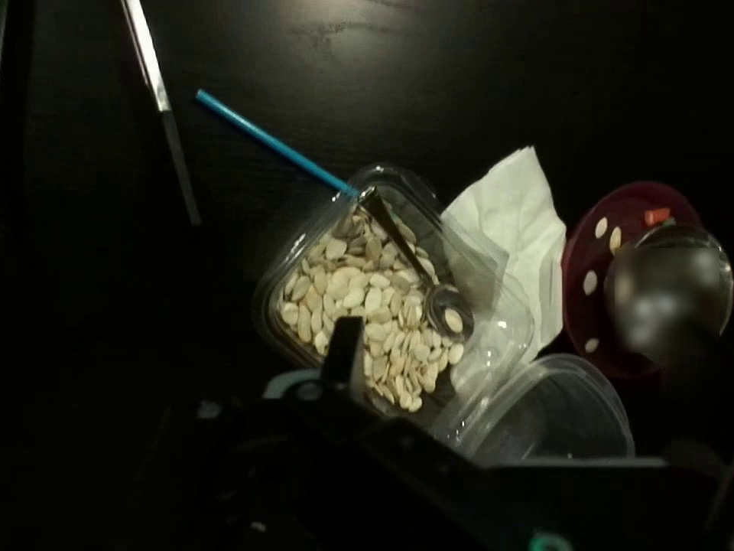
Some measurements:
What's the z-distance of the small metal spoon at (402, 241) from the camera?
38.2 cm
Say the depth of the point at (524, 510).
7.3 cm
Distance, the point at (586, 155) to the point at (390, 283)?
22.6 cm
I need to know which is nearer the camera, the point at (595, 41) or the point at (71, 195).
The point at (71, 195)
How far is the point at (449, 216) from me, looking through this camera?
44.2 cm
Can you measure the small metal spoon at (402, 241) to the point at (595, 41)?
27.2 cm
